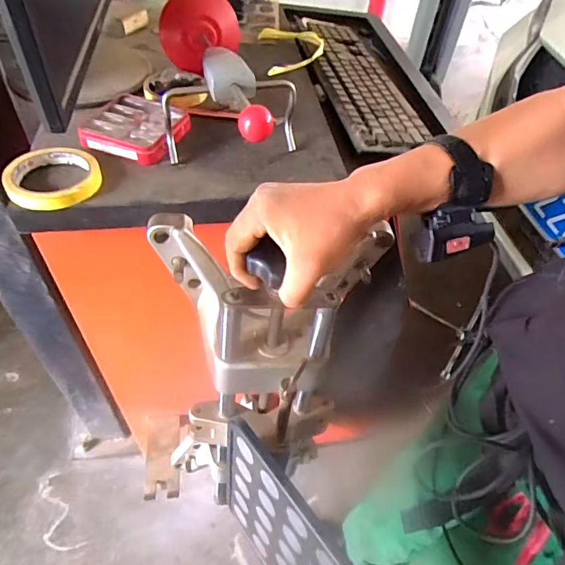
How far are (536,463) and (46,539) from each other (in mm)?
1175

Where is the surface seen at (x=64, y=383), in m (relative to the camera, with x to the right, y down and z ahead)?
(-0.504, 0.235, 1.024)

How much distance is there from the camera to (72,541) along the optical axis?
1.103 meters

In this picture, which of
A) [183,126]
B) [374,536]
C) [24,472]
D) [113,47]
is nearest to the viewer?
[183,126]

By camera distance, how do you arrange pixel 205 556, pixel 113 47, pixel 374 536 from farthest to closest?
pixel 205 556, pixel 374 536, pixel 113 47

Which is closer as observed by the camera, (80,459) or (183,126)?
(183,126)

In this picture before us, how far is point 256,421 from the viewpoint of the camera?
0.509 m

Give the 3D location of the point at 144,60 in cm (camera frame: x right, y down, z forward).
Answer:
(-21.9, -35.1, 70.1)

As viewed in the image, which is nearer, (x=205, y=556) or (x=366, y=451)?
(x=205, y=556)

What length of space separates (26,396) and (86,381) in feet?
1.494

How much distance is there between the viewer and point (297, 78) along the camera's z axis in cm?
70.4

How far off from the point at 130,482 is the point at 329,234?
111.9 centimetres

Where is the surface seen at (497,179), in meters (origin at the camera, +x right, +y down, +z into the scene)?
(0.176, -0.084, 0.361)

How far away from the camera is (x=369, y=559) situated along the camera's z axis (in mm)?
985

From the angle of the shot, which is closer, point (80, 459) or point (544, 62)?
point (544, 62)

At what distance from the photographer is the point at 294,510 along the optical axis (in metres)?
0.377

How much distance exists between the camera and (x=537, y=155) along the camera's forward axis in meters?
0.353

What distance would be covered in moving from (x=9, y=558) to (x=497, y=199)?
52.00 inches

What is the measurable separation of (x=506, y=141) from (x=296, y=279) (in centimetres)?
19.7

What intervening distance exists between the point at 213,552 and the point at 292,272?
1.025 meters

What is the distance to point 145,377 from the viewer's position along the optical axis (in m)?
0.740

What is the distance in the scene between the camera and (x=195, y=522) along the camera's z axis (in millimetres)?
1114

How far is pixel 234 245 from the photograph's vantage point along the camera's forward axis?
36.1cm
